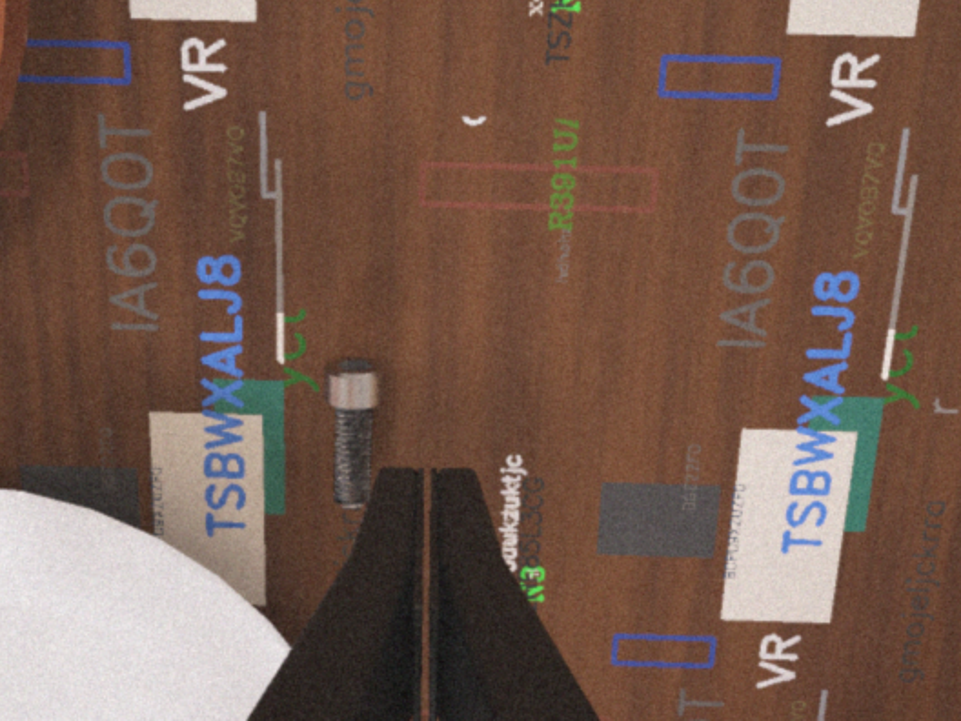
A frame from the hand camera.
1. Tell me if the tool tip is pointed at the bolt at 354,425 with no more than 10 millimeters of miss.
No
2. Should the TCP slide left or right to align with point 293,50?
left
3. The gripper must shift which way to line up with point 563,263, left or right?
right
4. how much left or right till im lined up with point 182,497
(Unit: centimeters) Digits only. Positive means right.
-6.6
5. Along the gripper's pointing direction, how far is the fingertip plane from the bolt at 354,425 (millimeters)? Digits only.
96
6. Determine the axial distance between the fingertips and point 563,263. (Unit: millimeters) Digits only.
107
